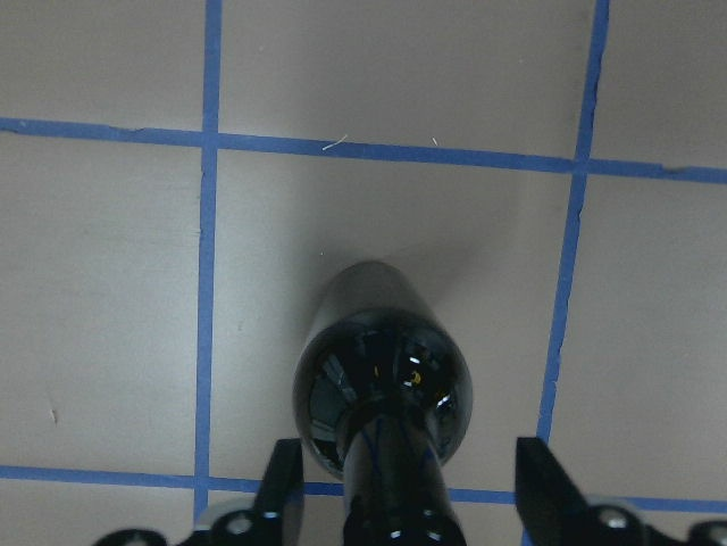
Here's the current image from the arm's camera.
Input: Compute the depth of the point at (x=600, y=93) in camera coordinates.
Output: roughly 13.2 inches
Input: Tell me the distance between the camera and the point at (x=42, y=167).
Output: roughly 13.3 inches
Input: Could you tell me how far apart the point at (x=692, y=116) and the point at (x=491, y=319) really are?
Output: roughly 7.2 inches
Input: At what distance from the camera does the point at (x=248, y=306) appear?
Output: roughly 14.0 inches
